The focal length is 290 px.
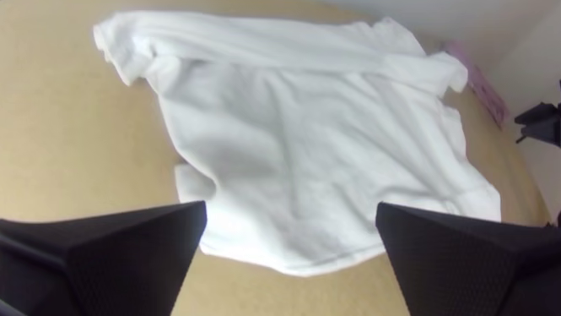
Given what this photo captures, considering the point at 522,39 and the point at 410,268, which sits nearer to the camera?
the point at 410,268

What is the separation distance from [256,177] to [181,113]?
87mm

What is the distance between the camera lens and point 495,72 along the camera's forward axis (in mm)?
1634

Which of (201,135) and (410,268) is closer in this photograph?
(410,268)

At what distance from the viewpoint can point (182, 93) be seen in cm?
25.0

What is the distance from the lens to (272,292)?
0.217 metres

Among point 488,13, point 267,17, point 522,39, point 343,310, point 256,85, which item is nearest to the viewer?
point 343,310

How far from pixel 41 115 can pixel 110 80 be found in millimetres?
79

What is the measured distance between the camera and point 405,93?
45.5 cm

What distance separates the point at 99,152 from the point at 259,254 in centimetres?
15.4

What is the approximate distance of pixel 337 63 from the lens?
391mm

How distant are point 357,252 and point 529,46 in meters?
2.130

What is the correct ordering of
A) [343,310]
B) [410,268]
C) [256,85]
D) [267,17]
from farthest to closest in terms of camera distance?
[267,17], [256,85], [343,310], [410,268]

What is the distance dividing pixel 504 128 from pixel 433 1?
19.32 inches

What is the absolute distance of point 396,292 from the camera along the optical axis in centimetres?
26.2

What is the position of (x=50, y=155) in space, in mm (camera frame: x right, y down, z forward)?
(-191, 3, 186)

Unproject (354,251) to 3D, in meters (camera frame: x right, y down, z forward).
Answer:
(0.071, 0.092, 0.268)

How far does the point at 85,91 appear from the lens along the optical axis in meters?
0.226

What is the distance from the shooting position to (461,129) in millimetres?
465

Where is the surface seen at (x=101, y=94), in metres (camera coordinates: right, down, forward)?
(-0.170, -0.057, 0.234)

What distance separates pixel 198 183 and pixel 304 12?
1.257 ft

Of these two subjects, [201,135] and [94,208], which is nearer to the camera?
[94,208]

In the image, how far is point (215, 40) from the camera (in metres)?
0.279
